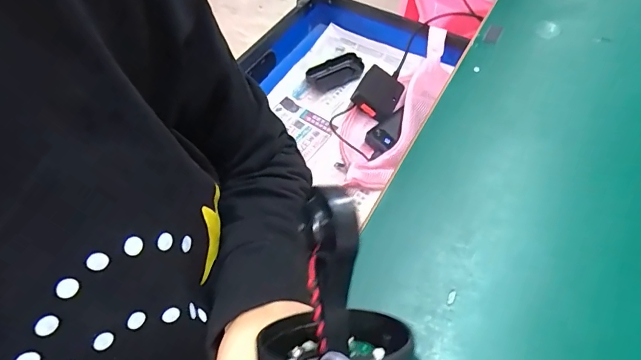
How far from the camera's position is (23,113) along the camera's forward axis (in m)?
0.160

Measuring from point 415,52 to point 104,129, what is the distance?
28.38 inches

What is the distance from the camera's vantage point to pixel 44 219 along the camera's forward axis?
0.568 ft

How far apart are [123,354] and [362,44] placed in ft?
2.467

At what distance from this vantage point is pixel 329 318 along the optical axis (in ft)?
0.475

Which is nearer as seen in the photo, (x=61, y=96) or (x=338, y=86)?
(x=61, y=96)

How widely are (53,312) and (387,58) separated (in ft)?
2.495

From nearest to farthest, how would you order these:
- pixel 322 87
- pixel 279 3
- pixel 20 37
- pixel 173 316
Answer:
pixel 20 37
pixel 173 316
pixel 322 87
pixel 279 3

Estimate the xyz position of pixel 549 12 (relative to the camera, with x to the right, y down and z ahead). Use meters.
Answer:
(0.265, -0.193, 0.495)

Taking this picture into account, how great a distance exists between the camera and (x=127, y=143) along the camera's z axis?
19.0 cm

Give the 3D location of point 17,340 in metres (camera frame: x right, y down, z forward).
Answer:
(-0.123, 0.066, 0.174)

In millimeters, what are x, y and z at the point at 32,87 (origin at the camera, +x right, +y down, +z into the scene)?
(-107, -35, 159)

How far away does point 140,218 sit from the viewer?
0.655 ft

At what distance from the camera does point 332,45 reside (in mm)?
841

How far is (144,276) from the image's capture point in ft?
0.672

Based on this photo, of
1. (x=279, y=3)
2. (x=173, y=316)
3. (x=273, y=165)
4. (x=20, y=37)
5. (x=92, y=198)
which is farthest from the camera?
(x=279, y=3)

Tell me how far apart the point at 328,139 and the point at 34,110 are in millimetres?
594

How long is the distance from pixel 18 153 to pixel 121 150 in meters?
0.038

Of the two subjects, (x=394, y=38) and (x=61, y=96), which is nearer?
(x=61, y=96)

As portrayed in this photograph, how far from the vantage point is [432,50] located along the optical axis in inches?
30.74

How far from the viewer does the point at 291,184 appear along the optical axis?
32.6 cm

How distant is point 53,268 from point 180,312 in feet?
0.217
